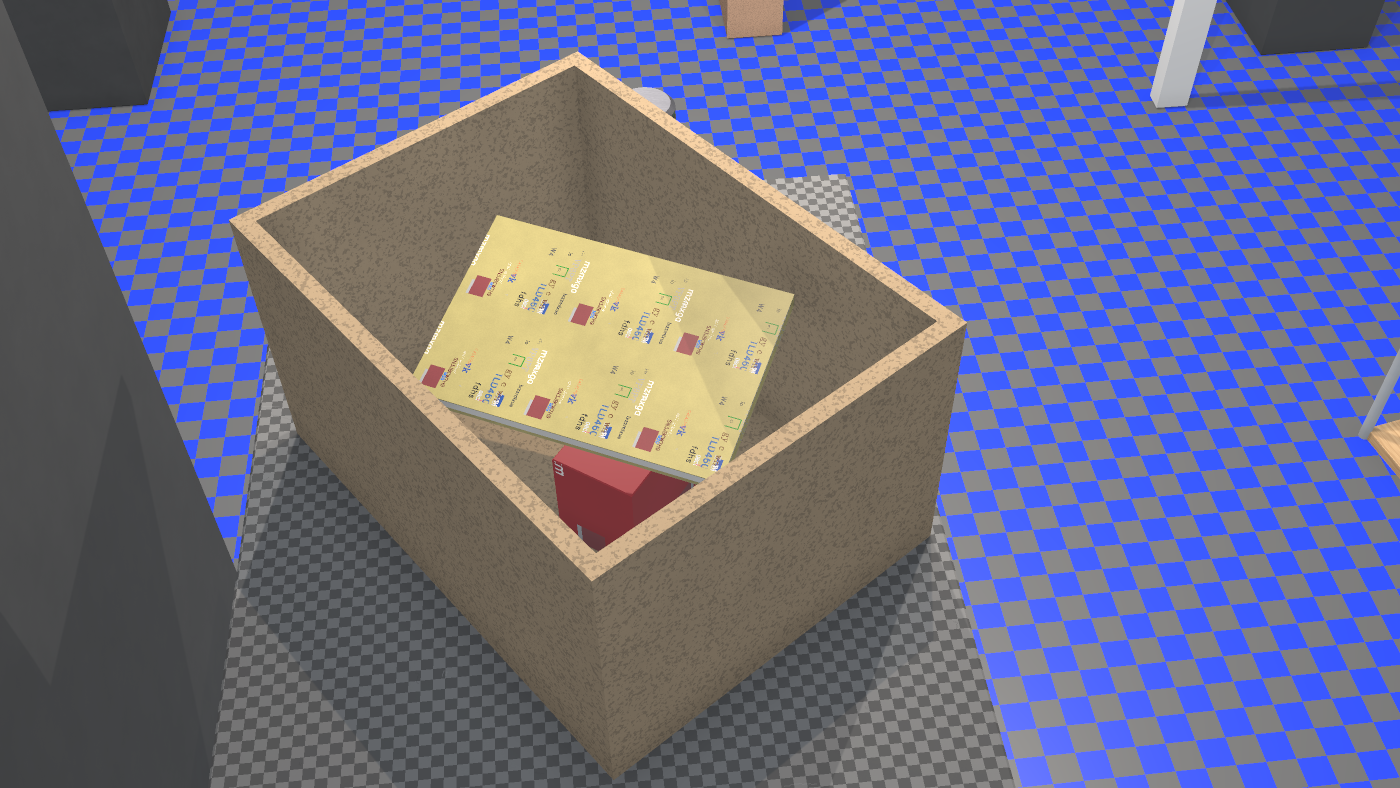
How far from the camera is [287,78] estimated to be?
2.981m

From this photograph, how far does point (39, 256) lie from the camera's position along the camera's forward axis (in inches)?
47.06

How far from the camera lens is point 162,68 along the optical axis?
3.010 meters

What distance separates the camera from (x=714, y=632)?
0.923 meters

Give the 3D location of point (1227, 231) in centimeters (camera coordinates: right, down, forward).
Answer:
(95.1, -29.3, 262.9)

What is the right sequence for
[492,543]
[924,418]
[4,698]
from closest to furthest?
[492,543], [924,418], [4,698]

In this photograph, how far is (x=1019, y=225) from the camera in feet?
8.683

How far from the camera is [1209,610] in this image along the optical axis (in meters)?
2.074

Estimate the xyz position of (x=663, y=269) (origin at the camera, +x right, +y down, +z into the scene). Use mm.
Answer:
(-25, -87, 1015)

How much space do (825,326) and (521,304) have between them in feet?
0.696

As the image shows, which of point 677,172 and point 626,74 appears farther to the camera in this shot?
point 626,74

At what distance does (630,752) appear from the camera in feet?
3.082

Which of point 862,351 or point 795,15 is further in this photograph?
point 795,15

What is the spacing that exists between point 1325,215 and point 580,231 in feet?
6.243

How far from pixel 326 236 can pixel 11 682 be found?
40.4 centimetres

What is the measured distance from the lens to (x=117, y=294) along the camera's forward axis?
4.534 ft

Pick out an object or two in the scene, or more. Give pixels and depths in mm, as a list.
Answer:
- book (606, 349): 983 mm

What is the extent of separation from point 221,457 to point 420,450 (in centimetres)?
149.3
